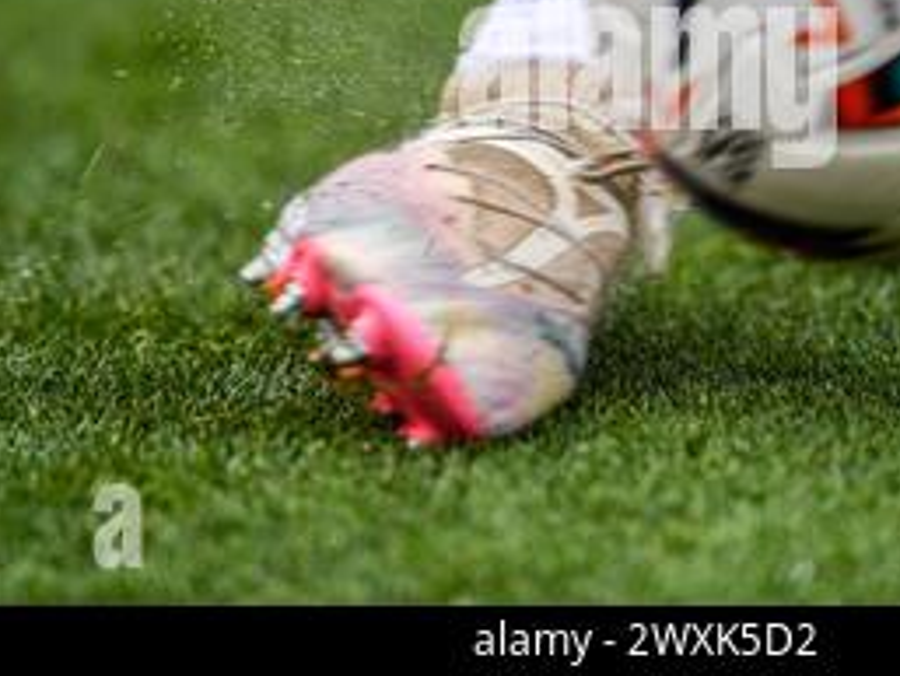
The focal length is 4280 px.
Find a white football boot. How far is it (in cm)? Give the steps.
Position in the image: (471, 253)
Opposite edges: (330, 366), (618, 131)
Span in pixels = √((618 - 330)² + (366 - 131)²) = 372 px
Real span ≈ 13.0 cm
Depth = focal length × real span / span in pixels = 4280 × 13.0 / 372 = 149.6 cm
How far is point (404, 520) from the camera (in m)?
1.379
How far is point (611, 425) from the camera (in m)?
1.479
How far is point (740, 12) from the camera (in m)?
1.388
